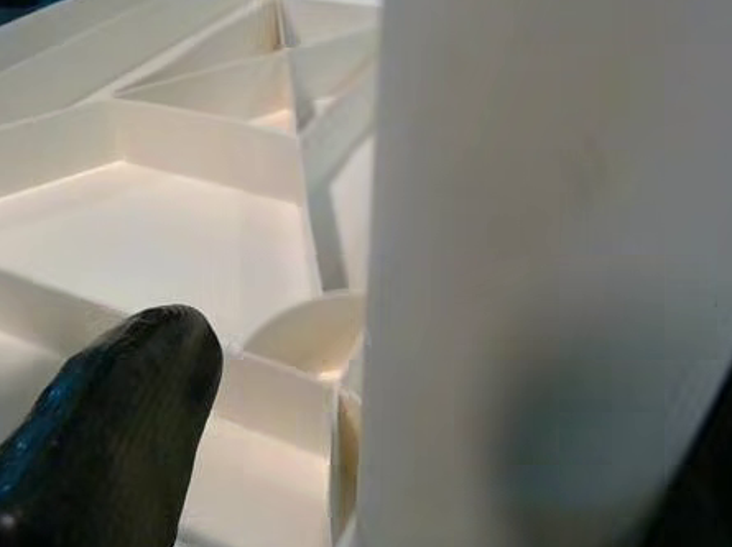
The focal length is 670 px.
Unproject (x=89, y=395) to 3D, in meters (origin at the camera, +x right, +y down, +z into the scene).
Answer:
(-0.029, 0.013, 0.069)

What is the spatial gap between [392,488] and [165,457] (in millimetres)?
25

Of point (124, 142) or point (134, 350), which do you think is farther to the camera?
point (124, 142)

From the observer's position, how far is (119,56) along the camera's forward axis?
1.167 feet

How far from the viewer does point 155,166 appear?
30.1cm

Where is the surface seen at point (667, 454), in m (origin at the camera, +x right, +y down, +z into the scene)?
(0.029, 0.018, 0.067)

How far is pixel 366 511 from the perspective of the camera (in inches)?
3.17

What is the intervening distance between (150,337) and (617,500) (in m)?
0.055

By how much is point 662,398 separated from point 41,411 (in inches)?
2.37

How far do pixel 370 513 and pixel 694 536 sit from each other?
34 millimetres

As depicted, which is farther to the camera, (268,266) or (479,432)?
(268,266)

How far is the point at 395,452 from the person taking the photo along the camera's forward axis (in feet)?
0.228

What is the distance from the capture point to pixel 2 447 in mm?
65

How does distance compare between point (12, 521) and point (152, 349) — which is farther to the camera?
point (152, 349)

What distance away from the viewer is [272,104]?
34.0cm

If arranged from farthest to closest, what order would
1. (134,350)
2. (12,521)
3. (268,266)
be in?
(268,266) > (134,350) > (12,521)

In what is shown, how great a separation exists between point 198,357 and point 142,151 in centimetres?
23.6

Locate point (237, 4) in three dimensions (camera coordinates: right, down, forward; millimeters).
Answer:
(-89, -188, 448)

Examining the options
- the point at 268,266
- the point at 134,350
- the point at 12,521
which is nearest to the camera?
the point at 12,521

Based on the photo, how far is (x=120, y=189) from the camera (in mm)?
287

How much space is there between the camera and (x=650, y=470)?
0.067m

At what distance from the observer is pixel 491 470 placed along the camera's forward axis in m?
0.064

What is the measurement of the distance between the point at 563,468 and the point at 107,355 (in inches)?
1.97
